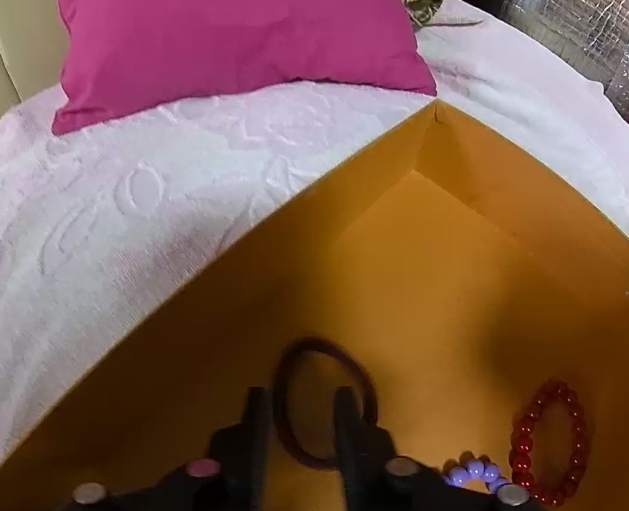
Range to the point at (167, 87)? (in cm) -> About 26.4 cm from the camera.
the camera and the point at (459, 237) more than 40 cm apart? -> No.
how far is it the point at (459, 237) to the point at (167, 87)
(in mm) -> 249 mm
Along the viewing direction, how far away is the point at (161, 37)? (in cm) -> 23.3 cm from the camera.
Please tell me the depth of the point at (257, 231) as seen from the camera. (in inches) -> The camera is 5.1 in from the point at (257, 231).
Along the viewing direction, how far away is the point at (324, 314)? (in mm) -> Estimated at 175 mm.
